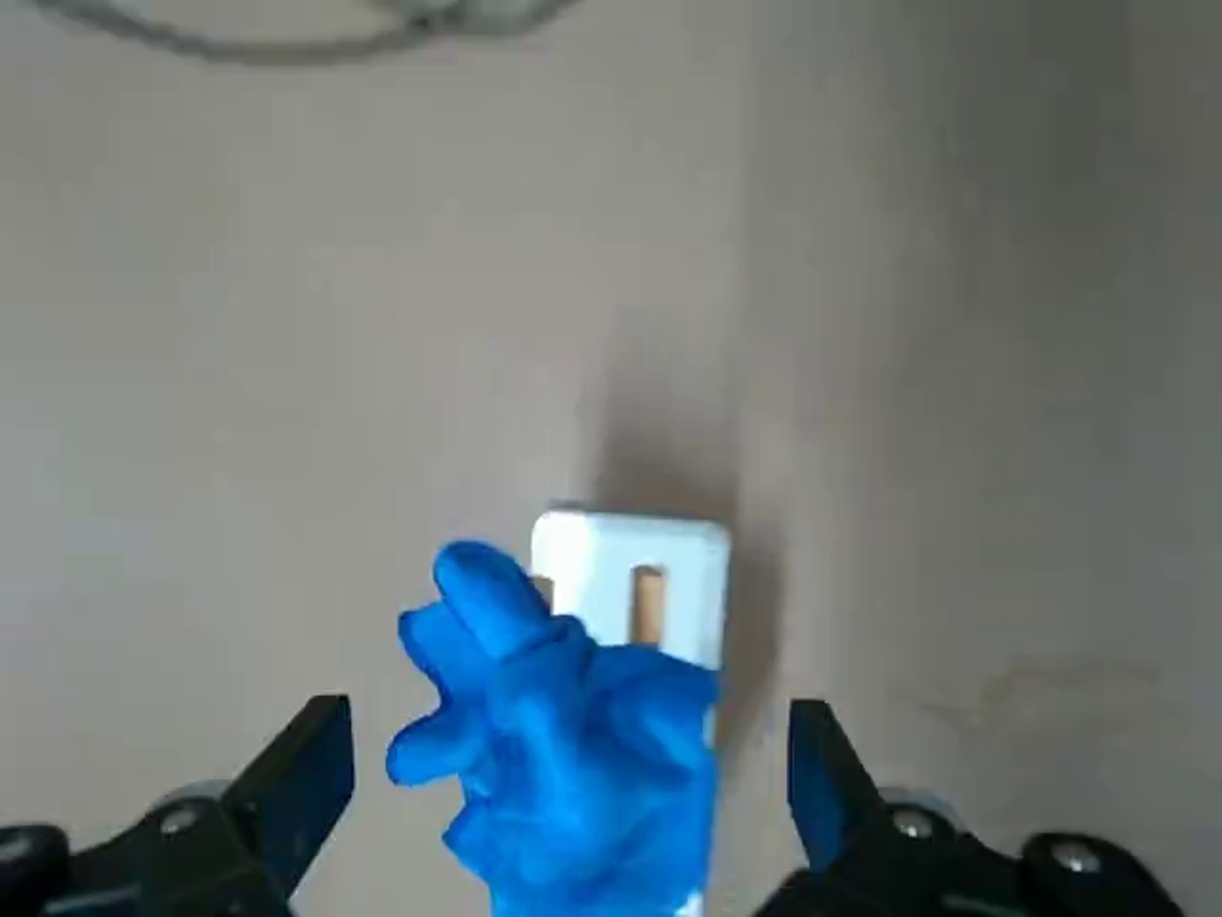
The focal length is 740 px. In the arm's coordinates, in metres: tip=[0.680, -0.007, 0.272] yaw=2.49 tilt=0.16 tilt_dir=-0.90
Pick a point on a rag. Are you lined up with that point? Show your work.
Rag: at (562, 736)
Going straight down, the gripper lands at: (682, 519)
Error right in the picture ~ -0.026 m
Error up in the picture ~ -0.047 m
Picture right, in the arm's axes = (cos(yaw), sin(yaw)) = (cos(2.49), sin(2.49)) = (-0.795, 0.606)
Picture up, in the arm's axes = (-sin(yaw), cos(yaw)) = (-0.606, -0.795)
Move = error right * picture right + error up * picture up = -0.026 * (-0.795, 0.606) + (-0.047) * (-0.606, -0.795) = (0.049, 0.022) m
New position = tip + move = (0.680, -0.007) + (0.049, 0.022) = (0.729, 0.015) m
Length of the move = sqrt(0.049**2 + 0.022**2) = 0.054 m
Lined up (within 0.02 m)? 0.054 >= 0.02, so no
